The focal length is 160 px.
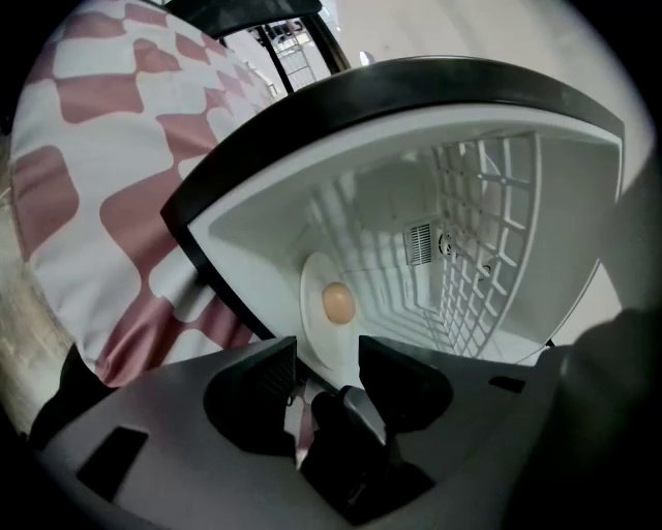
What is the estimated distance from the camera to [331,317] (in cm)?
19.6

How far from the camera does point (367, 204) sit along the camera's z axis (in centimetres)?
24.9

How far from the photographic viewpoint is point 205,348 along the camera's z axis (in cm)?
9.6

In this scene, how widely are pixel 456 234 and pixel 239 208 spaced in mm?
244

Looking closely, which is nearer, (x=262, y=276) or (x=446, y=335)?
(x=262, y=276)

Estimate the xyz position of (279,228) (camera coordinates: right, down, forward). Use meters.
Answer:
(-0.050, -0.036, 0.150)

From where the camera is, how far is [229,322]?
125 millimetres

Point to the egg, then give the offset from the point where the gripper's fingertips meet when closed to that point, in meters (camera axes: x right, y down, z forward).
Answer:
(338,302), offset (0.003, -0.005, 0.079)

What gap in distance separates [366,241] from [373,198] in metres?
0.081

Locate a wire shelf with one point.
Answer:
(486,239)

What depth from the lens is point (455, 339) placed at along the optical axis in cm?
23.5

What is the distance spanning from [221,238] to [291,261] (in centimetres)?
8.0

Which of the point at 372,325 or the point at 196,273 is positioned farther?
the point at 372,325

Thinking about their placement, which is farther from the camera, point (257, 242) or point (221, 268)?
point (257, 242)

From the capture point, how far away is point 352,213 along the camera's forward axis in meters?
0.261

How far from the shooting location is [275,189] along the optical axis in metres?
0.069

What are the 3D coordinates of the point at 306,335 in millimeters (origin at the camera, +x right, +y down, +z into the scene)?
(-24, 74, 152)

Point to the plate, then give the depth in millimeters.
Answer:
(312, 286), 186 millimeters

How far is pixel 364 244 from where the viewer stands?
0.292m

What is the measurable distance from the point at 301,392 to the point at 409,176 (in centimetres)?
36.7
